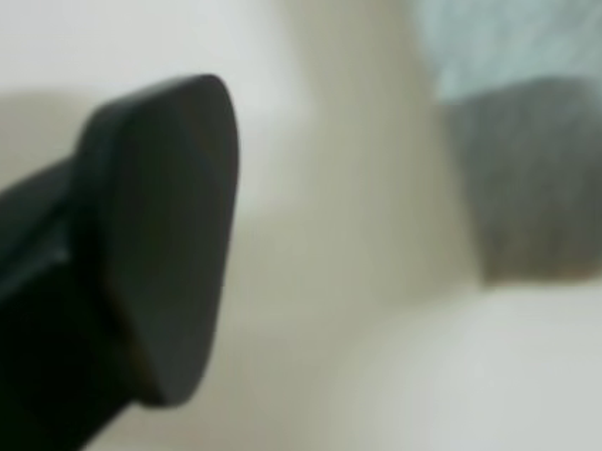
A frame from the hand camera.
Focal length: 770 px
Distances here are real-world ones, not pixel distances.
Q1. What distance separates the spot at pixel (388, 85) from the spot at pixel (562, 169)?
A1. Around 3.3 cm.

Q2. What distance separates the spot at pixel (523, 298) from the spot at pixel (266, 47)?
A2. Around 6.4 cm.

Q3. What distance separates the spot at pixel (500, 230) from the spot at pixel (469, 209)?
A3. Around 0.7 cm.

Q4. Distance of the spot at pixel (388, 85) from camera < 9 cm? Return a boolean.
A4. False

